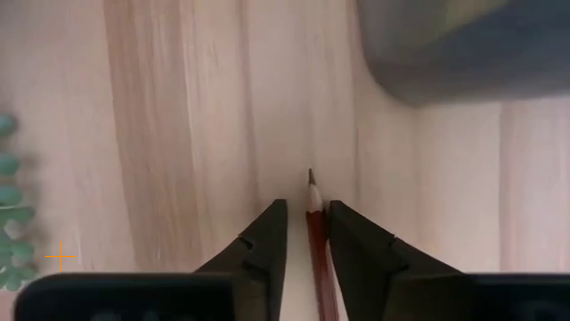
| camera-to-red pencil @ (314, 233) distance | 9.7cm |
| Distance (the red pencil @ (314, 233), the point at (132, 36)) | 8.5cm |
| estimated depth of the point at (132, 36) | 8.9cm |
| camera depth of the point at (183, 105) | 9.2cm |
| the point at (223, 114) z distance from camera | 9.3cm |
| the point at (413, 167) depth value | 9.6cm |
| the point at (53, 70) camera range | 9.0cm |
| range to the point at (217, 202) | 9.7cm |
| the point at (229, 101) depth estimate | 9.2cm |
